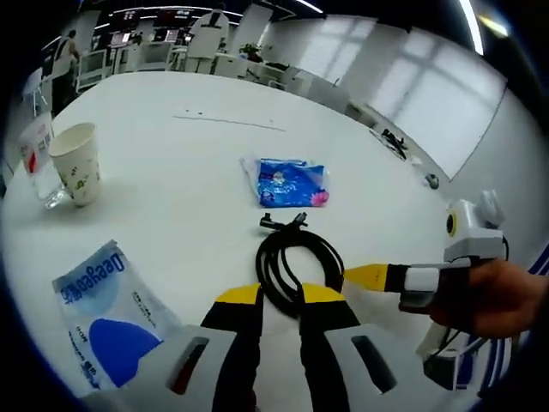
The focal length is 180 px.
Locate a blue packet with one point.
286,182
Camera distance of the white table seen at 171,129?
I'd say 279 mm.
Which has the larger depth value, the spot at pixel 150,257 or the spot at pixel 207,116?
The spot at pixel 207,116 is the farther one.
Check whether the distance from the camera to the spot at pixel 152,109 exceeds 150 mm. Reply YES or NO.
YES
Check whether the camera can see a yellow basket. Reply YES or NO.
NO
